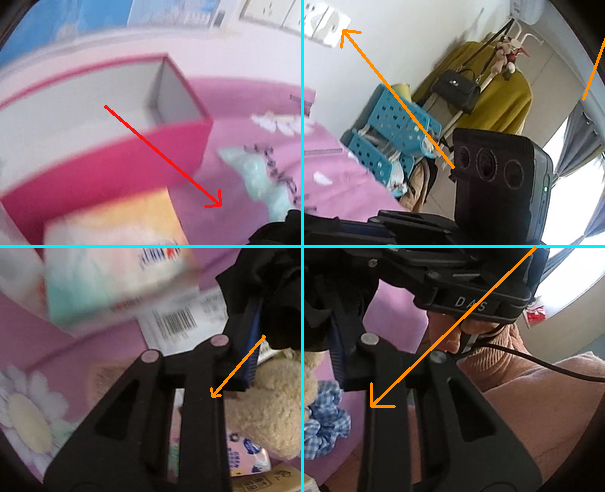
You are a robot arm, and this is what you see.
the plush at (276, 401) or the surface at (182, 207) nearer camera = The plush at (276, 401)
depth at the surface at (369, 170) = 757mm
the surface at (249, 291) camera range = 109mm
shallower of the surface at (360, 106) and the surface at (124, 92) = The surface at (124, 92)
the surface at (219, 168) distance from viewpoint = 267mm
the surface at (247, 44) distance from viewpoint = 282mm
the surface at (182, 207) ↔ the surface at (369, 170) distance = 691mm
